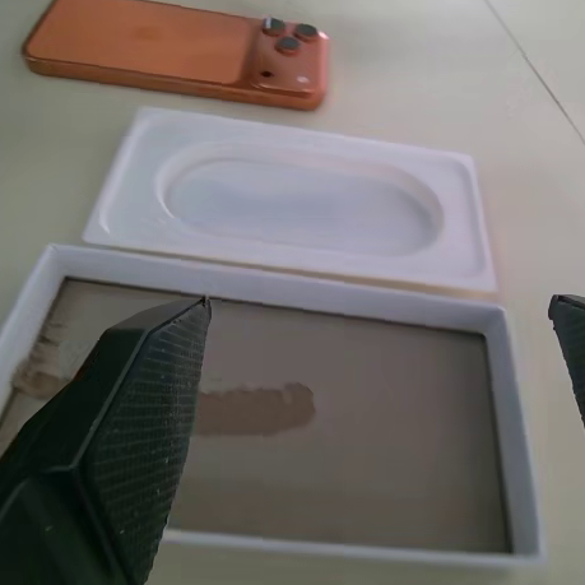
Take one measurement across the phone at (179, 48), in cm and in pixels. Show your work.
True size ≈ 16.9 cm
Edge pixels: (33, 28), (326, 69)
Apparent size = √((326 - 33)² + (69 - 28)²) = 296 px
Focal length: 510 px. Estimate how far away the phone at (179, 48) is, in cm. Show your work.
Distance from the camera = focal length · true size / apparent size = 510 · 16.9 / 296 = 29.1 cm
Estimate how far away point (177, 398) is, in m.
0.08
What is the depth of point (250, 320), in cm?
20.2
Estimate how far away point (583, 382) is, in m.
0.09
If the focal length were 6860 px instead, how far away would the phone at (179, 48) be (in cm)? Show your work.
Distance from the camera = focal length · true size / apparent size = 6860 · 16.9 / 296 = 391.7 cm
